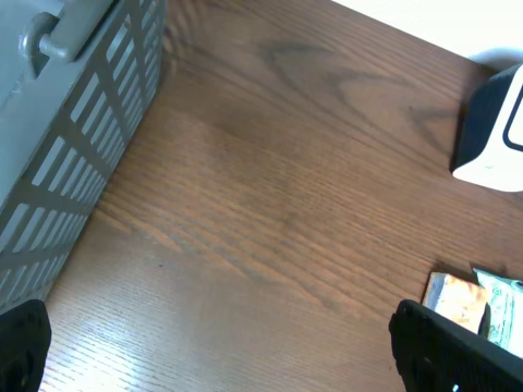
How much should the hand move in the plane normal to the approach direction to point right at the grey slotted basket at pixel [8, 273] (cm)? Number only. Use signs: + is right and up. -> [-11.3, -5.0]
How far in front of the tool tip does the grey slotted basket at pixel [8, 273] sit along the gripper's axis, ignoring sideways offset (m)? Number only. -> 0.082
